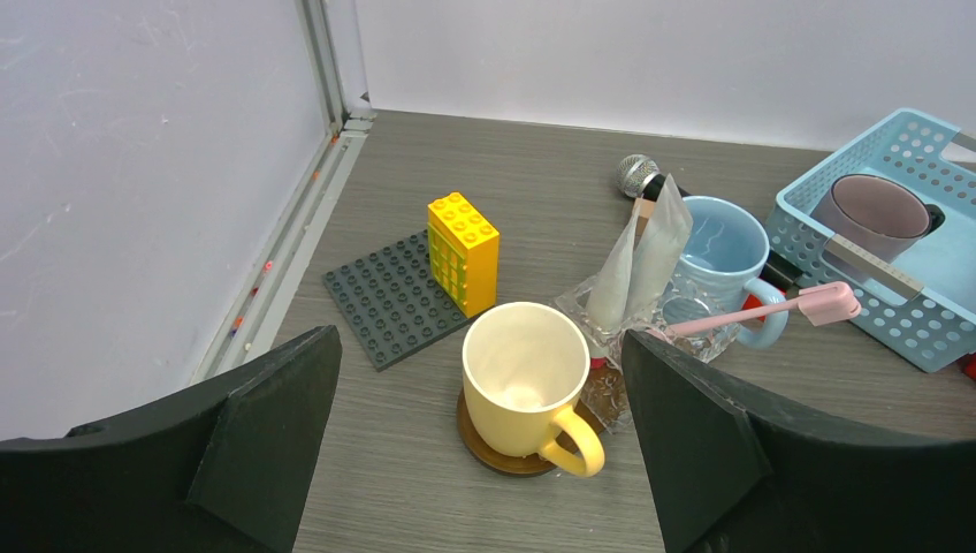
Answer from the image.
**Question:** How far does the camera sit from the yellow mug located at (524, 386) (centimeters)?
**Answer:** I'd say 39.6 cm.

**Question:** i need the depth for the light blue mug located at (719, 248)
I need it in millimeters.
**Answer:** 460 mm or so.

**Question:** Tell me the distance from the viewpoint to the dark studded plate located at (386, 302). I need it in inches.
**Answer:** The dark studded plate located at (386, 302) sits about 19.0 in away.

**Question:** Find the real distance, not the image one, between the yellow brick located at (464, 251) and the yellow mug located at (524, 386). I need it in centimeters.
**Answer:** Roughly 11.9 cm in a straight line.

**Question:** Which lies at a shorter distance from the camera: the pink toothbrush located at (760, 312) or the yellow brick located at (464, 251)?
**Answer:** The pink toothbrush is the nearer one.

